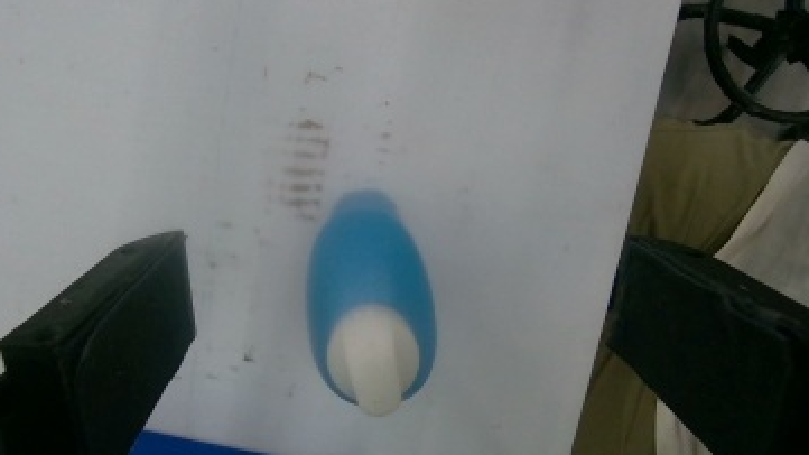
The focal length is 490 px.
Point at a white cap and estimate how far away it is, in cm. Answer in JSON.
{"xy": [373, 366], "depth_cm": 16.4}
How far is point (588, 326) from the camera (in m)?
0.357
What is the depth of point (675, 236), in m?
0.461
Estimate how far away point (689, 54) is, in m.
0.887
